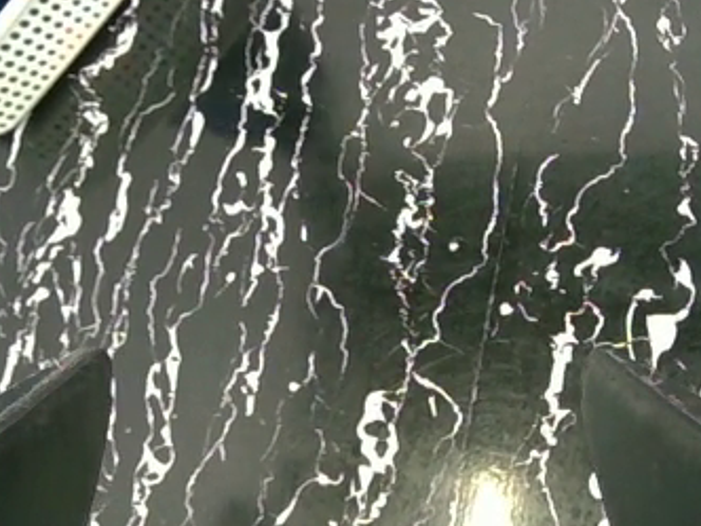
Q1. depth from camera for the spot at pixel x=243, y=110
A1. approx. 0.572 m

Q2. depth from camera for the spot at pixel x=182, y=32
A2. approx. 0.626 m

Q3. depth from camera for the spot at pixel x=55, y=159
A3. approx. 0.661 m

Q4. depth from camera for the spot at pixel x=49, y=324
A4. approx. 0.612 m

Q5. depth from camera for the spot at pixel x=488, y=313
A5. approx. 0.444 m

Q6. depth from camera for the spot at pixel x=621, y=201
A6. approx. 0.424 m

